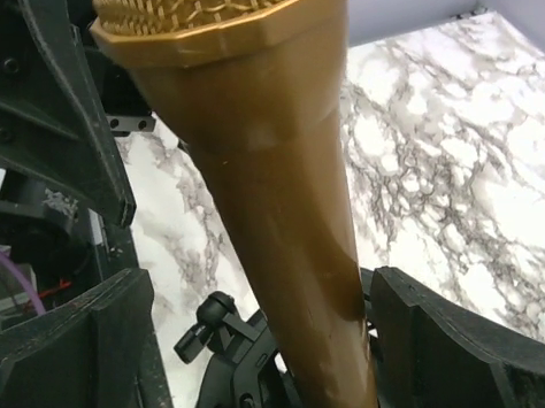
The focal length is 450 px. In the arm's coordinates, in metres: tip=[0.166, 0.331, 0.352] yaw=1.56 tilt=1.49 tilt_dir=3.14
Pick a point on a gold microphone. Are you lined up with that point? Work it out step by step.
Gold microphone: pixel (225, 30)
Going straight down, the gripper lands at: (260, 279)
Gap right in the picture ≈ -0.001 m
Gap up in the picture ≈ -0.009 m (measured in the arm's xy plane; from this camera angle, the point appears above the landing spot)
Picture right, in the arm's axes = (cos(yaw), sin(yaw)) = (cos(1.56), sin(1.56)) = (0.011, 1.000)
Picture up, in the arm's axes = (-sin(yaw), cos(yaw)) = (-1.000, 0.011)
Move = gap right × picture right + gap up × picture up = -0.001 × (0.011, 1.000) + (-0.009) × (-1.000, 0.011) = (0.009, -0.001) m
Target = tip + move = (0.166, 0.331) + (0.009, -0.001) = (0.175, 0.330) m
Distance to move = √(0.009² + (-0.001)²) = 0.009 m
Lined up (within 0.02 m)? 0.009 < 0.02, so yes
